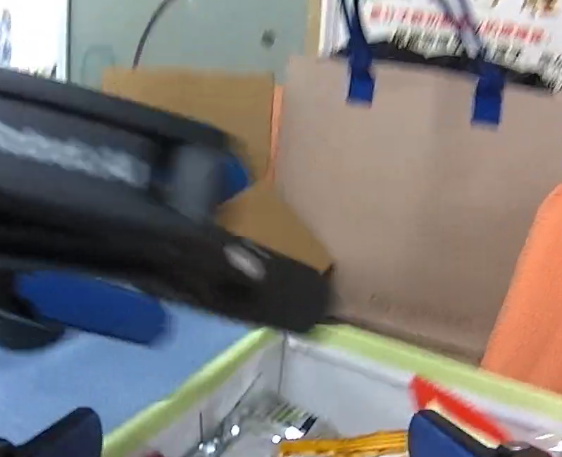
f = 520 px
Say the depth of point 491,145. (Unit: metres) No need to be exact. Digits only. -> 0.66
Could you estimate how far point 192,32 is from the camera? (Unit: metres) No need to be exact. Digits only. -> 1.20
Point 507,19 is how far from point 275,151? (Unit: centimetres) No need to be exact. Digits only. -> 48
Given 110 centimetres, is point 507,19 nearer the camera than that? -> yes
